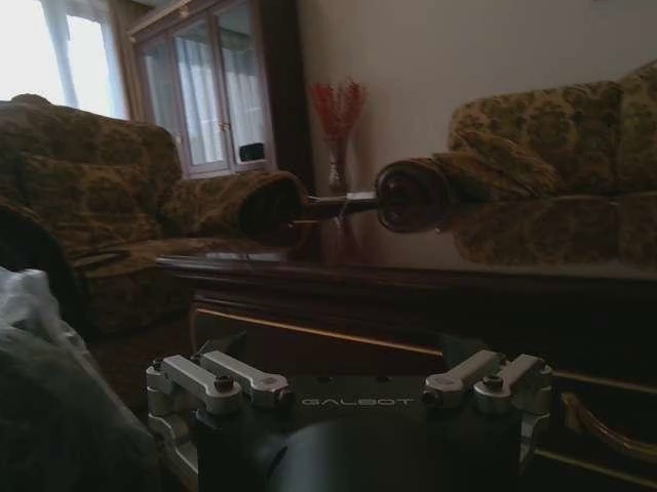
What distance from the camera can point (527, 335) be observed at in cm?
36.4

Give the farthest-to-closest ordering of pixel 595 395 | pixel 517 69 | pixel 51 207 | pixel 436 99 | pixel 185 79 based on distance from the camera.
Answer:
pixel 185 79 → pixel 436 99 → pixel 517 69 → pixel 51 207 → pixel 595 395

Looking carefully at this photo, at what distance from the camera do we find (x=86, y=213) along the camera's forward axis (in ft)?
4.313

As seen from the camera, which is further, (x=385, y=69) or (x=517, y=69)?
(x=385, y=69)

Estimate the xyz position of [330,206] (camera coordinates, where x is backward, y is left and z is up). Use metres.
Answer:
(-1.868, -0.033, 0.197)

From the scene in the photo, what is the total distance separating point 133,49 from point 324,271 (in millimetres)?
3702

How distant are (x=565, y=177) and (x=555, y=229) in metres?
1.367

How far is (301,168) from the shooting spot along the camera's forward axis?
2831 mm

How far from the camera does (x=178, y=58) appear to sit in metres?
3.038

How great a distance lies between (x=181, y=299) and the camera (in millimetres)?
1075

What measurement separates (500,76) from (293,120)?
1.315 meters

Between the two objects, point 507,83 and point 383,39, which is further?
point 383,39

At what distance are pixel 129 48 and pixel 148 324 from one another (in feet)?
10.628

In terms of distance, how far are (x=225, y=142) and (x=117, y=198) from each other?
156.8 centimetres

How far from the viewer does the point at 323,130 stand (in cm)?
258.4

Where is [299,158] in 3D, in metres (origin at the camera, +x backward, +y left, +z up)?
(-2.813, 0.166, 0.636)

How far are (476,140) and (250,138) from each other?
1.702m

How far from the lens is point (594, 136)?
5.467 ft

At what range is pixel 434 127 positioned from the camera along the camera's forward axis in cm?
236.3

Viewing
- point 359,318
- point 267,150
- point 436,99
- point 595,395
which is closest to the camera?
point 595,395

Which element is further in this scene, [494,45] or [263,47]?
[263,47]

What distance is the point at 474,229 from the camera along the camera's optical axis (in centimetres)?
65.2

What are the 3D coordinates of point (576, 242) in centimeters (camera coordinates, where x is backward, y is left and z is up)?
(-46.9, -29.9, 0.8)
